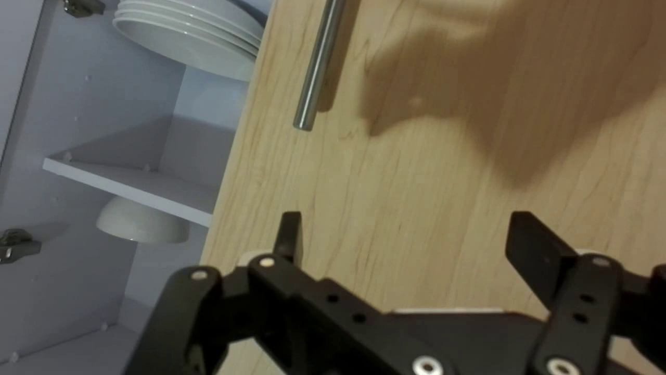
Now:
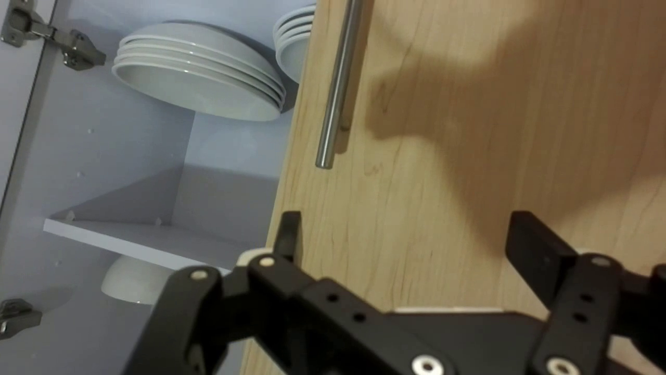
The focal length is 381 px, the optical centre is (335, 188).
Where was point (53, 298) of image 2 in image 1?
[50, 231]
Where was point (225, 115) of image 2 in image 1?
[216, 72]
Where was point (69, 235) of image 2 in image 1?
[69, 175]
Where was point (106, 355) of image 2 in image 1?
[96, 285]
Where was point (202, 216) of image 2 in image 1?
[189, 166]
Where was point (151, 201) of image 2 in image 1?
[141, 148]
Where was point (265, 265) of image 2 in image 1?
on the gripper
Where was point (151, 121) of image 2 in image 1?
[144, 71]
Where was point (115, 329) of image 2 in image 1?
[104, 263]
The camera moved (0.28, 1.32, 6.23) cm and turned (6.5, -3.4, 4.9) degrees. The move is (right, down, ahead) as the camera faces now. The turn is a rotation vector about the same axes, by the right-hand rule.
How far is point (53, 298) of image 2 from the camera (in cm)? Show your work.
Same point in image 1: (50, 231)
Lens distortion: small
With the camera's turn undone = (50, 231) rotated by (-6.5, 3.4, -4.9) degrees = (84, 296)
Shift in x = 84 - 53 = 31 px
Pixels from centre = 84 - 335 = -251 px
Depth = (focal length * move right - pixels from centre * move ahead) / shift = (381 * 0.28 - (-251) * 6.23) / 31 = (106.68 - (-1563.73)) / 31 = 1670.41 / 31 = 53.9 cm
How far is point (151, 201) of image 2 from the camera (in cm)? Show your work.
Same point in image 1: (141, 148)
Lens distortion: small
With the camera's turn undone = (141, 148) rotated by (-6.5, 3.4, -4.9) degrees = (168, 207)
Shift in x = 168 - 151 = 17 px
Pixels from centre = 168 - 335 = -167 px
Depth = (focal length * move right - pixels from centre * move ahead) / shift = (381 * 0.28 - (-167) * 6.23) / 17 = (106.68 - (-1040.41)) / 17 = 1147.09 / 17 = 67.5 cm
